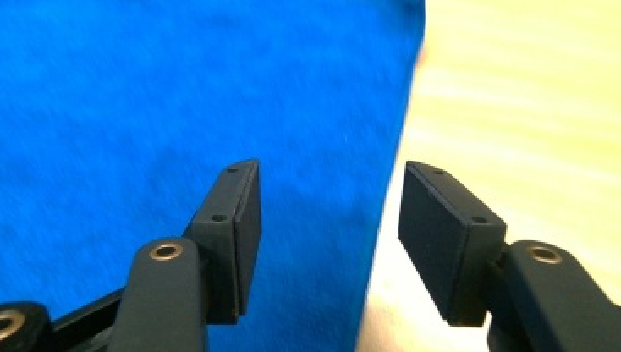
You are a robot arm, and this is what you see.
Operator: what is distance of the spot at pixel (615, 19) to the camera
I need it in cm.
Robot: Around 25.7cm.
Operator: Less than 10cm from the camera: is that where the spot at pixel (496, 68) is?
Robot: No.
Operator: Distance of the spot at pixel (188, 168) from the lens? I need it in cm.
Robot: Around 16.0cm.
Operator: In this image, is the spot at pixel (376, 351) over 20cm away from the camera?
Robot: No.
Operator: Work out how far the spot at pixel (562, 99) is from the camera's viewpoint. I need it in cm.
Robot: Around 20.9cm.
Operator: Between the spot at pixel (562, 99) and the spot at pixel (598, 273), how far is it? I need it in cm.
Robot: Around 10.5cm.
